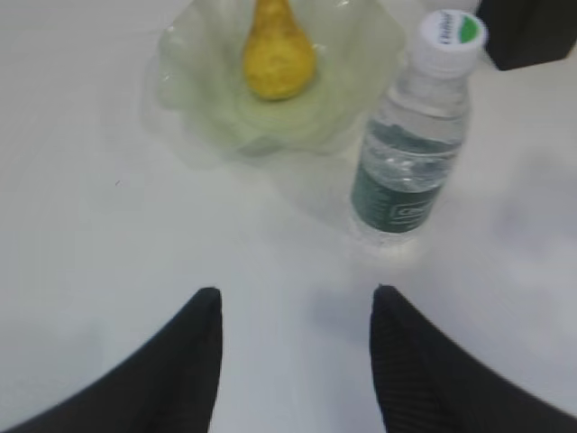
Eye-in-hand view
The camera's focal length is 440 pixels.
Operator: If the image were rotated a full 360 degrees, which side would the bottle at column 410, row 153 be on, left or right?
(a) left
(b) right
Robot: (b)
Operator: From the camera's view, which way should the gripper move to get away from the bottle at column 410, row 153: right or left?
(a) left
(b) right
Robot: (a)
